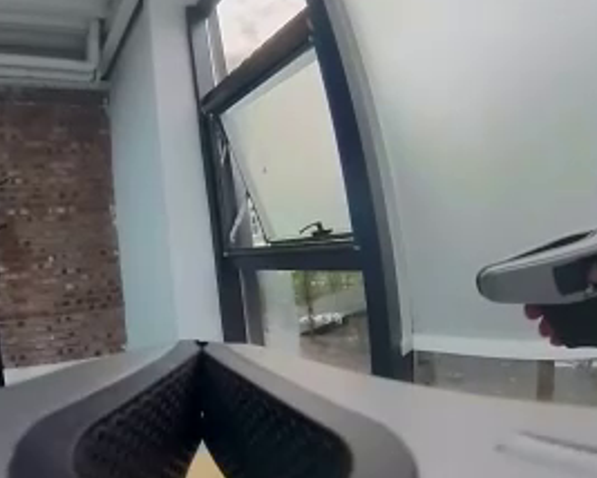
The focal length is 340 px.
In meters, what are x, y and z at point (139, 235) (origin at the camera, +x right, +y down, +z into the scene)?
(-0.957, 0.002, 1.915)

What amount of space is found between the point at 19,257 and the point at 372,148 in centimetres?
235.0

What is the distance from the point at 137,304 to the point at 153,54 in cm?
159.2

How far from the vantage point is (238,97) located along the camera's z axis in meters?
1.523

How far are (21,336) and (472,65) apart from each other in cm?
284.8

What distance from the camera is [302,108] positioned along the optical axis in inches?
53.38

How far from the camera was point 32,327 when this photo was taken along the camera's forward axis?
1.912 m

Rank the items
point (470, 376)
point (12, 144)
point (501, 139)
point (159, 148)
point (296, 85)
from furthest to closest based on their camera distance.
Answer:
point (12, 144) > point (159, 148) > point (296, 85) > point (470, 376) > point (501, 139)

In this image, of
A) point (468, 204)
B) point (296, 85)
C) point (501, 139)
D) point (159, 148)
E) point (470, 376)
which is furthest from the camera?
point (159, 148)

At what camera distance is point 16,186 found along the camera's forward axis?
1.833 m

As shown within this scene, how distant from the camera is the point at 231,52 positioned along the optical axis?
1665 millimetres

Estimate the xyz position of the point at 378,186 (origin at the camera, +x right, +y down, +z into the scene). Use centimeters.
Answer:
(24.3, -15.2, 103.3)

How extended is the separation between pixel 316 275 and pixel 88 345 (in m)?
1.855

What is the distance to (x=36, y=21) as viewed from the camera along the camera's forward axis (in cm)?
158.5

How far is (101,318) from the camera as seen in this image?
2264 millimetres

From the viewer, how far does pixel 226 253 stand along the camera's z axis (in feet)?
5.538

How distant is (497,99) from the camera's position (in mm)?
823

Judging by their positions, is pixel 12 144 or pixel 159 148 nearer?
pixel 159 148

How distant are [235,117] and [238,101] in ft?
0.383

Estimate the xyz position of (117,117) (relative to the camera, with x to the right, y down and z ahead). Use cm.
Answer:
(-133.0, -90.3, 215.3)

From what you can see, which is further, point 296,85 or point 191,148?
point 191,148

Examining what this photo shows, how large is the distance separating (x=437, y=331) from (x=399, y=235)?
309mm

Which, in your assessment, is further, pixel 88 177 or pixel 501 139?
pixel 88 177
